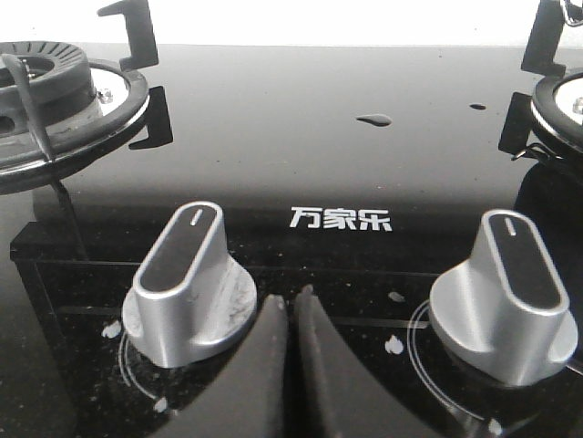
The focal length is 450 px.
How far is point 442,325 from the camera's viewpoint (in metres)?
0.138

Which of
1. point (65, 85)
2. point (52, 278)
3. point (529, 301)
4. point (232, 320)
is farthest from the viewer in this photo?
point (65, 85)

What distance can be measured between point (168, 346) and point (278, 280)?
0.060 m

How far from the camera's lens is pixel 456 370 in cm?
14.5

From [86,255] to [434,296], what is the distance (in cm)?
14.1

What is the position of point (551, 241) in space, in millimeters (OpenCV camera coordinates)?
(113, 18, 198)

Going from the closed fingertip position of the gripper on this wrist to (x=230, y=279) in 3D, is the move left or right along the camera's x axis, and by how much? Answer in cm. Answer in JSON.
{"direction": "left", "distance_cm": 2.0}

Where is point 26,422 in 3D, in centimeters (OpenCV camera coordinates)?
(-7.8, 6.5, 13.3)

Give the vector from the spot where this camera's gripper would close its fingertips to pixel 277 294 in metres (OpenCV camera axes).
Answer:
(-0.005, 0.003, 0.056)

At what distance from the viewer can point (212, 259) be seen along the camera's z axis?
0.138 meters

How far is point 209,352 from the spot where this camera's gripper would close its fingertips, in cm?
3.1

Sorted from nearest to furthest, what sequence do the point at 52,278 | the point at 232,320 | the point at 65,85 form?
the point at 232,320 < the point at 52,278 < the point at 65,85

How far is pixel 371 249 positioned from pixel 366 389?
0.404ft

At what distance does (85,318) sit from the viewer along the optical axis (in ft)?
0.540

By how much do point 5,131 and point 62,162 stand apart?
0.039 m

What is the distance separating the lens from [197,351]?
131mm

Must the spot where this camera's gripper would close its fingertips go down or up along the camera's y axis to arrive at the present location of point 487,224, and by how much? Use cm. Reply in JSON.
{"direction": "up", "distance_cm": 2.5}

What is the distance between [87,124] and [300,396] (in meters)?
0.233

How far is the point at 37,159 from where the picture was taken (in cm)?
24.6

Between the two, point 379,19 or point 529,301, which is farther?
point 379,19

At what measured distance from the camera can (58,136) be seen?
256 mm

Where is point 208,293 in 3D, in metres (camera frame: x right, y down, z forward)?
(-0.025, 0.028, 0.135)

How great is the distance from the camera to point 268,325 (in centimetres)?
9.4

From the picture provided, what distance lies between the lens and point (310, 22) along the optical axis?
51.2cm

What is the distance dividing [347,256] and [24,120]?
201 millimetres

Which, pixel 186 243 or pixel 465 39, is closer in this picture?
pixel 186 243

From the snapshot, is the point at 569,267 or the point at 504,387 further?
the point at 569,267
